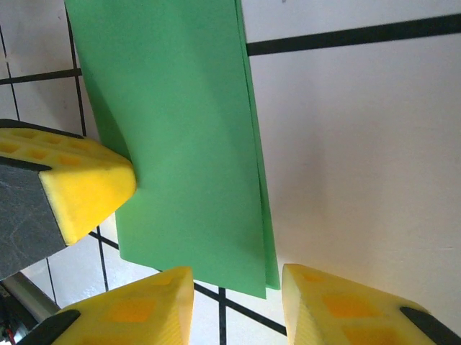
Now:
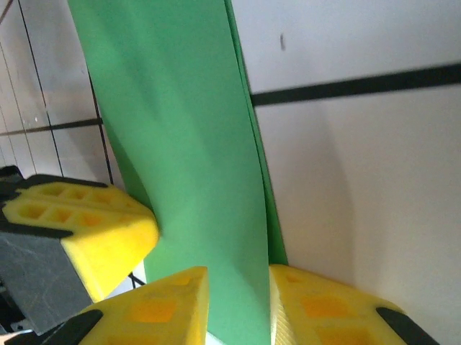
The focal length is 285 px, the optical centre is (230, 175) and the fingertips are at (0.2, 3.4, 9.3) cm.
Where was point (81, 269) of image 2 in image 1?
[57, 206]
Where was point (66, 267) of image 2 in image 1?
[41, 204]
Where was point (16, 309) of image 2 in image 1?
out of view
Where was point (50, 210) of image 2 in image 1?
[24, 148]
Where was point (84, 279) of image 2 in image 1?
[59, 218]
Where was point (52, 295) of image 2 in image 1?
[21, 234]
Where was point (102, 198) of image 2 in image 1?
[77, 146]
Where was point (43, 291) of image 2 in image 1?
[12, 230]
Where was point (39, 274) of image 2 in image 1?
[11, 209]
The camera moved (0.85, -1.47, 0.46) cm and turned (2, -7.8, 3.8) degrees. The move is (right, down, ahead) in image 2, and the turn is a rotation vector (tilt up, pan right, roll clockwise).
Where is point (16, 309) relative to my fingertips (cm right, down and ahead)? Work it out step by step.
Match in image 1: out of view, so can't triangulate
Estimated depth ≈ 13.2 cm
Right of the camera = (x - centre x) × depth / focal length = (16 - 230) × 13.2 / 285 = -9.9 cm
Down from the camera = (y - centre y) × depth / focal length = (309 - 175) × 13.2 / 285 = 6.2 cm
From the fingertips = (right, down, depth) - fingertips = (-9.9, 6.2, 13.2) - (0.2, 3.4, 9.3) = (-10.1, 2.8, 3.9) cm
Is that point where the fingertips would close? no
